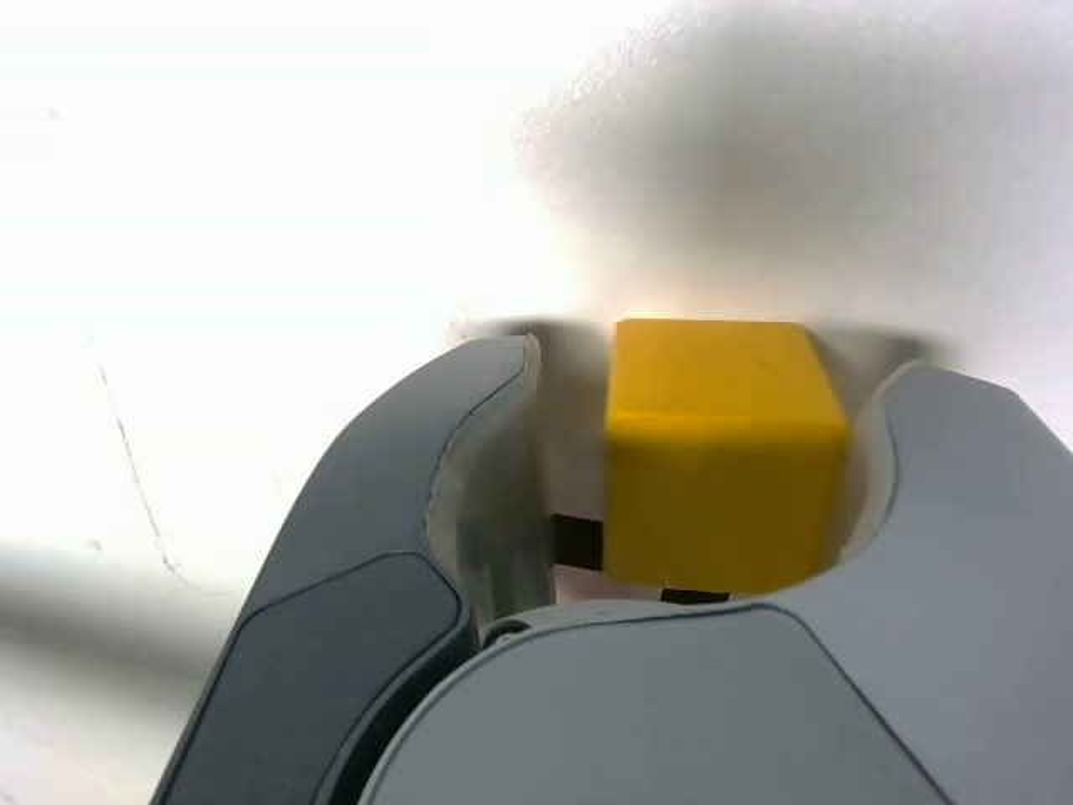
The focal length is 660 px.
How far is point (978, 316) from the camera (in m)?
0.131
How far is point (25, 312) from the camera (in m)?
0.169
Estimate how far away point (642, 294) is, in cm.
14.0
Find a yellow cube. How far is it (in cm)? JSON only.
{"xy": [721, 445], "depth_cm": 10.4}
